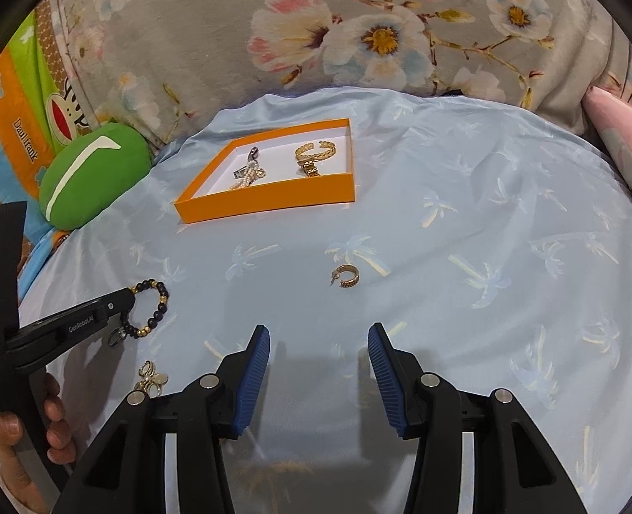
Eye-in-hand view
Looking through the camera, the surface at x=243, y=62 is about 41 centimetres away.
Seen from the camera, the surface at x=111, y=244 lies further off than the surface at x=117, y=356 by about 15 centimetres.
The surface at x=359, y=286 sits 17 centimetres from the camera.
